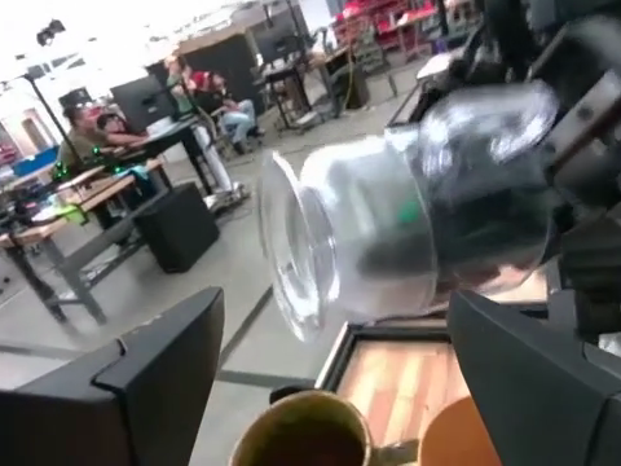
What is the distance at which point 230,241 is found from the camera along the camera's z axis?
3703mm

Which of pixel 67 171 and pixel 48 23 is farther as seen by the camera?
pixel 48 23

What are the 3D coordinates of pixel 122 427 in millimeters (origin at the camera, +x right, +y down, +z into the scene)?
(-26, 27, 56)

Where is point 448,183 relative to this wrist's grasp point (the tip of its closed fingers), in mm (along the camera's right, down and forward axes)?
(43, -39, 48)

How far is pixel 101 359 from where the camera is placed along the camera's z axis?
6.7 centimetres

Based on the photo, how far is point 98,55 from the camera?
4969 mm

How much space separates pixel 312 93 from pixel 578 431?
604.6cm

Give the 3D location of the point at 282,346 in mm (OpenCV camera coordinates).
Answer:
(-146, 592, 2184)

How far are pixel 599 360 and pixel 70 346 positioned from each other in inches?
137.77

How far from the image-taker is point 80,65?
16.015ft

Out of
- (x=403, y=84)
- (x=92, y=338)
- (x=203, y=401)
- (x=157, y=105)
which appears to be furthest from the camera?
(x=403, y=84)

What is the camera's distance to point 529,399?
75 mm

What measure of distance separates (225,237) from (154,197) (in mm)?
703

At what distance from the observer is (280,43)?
535.6 cm

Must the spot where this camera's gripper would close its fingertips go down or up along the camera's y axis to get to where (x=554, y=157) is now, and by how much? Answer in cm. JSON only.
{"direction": "up", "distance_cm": 5.1}

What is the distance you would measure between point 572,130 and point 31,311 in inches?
182.13

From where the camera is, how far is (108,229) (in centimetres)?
340.1

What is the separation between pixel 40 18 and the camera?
4.707m

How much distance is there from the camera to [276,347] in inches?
86.49

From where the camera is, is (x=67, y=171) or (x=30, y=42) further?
(x=30, y=42)

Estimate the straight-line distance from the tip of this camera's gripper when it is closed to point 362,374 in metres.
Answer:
0.579

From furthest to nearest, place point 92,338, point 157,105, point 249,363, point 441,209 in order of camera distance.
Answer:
point 157,105 > point 92,338 > point 249,363 > point 441,209

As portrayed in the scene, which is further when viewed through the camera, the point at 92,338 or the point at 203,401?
the point at 92,338

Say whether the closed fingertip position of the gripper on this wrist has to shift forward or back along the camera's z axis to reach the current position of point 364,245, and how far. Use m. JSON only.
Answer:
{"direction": "forward", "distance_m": 0.045}

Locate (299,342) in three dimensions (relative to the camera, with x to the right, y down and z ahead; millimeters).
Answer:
(-58, 564, 2156)

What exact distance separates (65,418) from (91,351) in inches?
127.78

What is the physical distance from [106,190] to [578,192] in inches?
136.89
